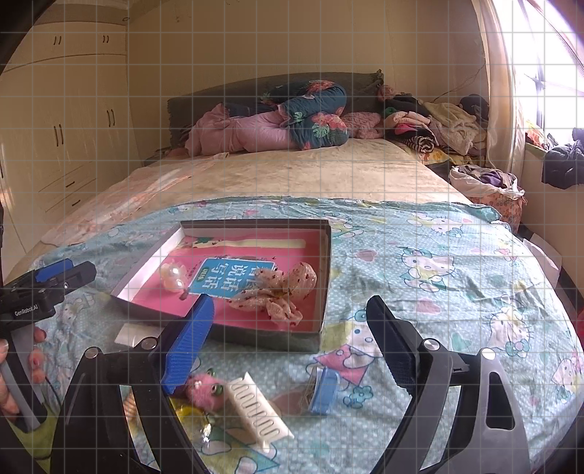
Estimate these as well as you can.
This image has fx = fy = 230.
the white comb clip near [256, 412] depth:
138 mm
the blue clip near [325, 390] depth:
154 mm
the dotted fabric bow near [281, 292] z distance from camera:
264 mm
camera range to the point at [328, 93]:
1174 mm
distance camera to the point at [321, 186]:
638 mm
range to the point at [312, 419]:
153 mm
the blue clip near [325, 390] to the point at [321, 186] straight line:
564 mm
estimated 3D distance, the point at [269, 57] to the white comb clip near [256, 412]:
2494 mm
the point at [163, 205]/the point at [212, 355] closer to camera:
The point at [212, 355]
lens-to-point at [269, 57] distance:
1681 mm
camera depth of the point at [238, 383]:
160 mm
